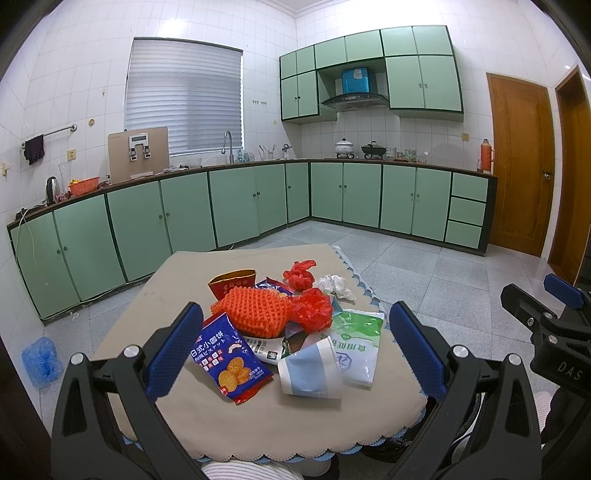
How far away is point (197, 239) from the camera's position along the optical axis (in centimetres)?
177.5

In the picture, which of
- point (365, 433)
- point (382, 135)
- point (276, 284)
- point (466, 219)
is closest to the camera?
point (365, 433)

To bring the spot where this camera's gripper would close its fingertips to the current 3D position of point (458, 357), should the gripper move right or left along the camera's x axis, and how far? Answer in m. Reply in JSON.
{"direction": "right", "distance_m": 0.059}

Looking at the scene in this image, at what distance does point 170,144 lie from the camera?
1.83 meters

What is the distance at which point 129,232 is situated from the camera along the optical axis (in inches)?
51.50

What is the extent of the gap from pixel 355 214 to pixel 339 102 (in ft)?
4.46

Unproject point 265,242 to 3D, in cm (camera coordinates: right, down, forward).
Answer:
(-32.0, -1.3, 224.8)

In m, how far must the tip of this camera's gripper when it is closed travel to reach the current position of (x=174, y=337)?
0.07

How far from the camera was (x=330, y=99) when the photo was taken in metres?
2.29

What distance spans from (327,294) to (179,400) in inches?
12.29

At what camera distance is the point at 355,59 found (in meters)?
1.91

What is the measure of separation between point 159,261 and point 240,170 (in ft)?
3.47

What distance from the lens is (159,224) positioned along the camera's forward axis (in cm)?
149.0

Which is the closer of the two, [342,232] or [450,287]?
[450,287]

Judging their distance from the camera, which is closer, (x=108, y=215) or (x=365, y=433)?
(x=365, y=433)

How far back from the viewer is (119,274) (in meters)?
1.29

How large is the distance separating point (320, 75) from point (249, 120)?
1097 mm

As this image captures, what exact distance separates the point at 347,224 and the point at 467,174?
1.46m

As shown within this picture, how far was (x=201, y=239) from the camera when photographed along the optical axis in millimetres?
1811

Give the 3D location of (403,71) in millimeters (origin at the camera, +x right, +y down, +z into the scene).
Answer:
(1083, -1760, 1646)

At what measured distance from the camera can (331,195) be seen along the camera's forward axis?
261.6cm

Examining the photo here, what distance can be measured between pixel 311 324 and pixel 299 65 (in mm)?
3233

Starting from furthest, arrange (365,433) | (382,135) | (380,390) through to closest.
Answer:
(382,135) > (380,390) > (365,433)

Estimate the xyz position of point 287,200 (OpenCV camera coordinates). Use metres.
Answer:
(-0.114, -0.478, 2.529)

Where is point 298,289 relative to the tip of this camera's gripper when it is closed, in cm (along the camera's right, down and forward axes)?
(0.1, 6.6, 36.1)

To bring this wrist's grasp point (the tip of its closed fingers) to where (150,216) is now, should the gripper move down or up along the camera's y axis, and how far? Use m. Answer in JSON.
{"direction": "up", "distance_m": 0.230}

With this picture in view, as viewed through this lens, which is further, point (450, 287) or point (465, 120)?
point (465, 120)
